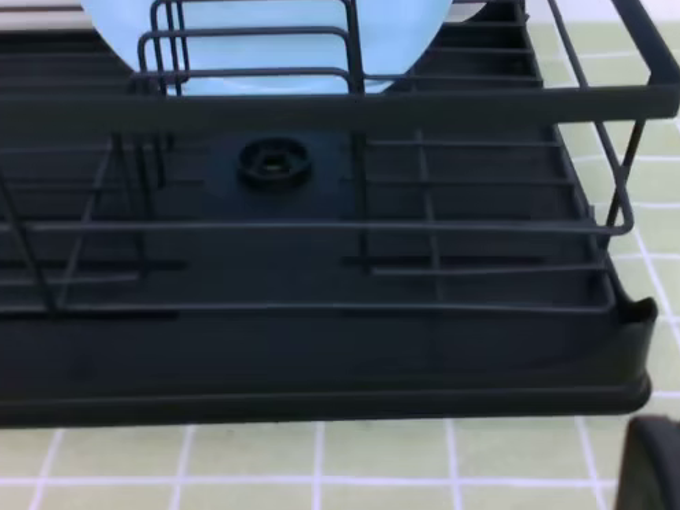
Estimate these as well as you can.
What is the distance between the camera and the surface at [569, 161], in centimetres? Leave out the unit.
44.6

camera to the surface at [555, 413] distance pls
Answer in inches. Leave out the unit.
12.9

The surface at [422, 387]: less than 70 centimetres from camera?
yes

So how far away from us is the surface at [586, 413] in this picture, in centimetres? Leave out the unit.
32.5

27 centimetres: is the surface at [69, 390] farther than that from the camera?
yes

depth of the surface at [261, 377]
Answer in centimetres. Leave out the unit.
33.9

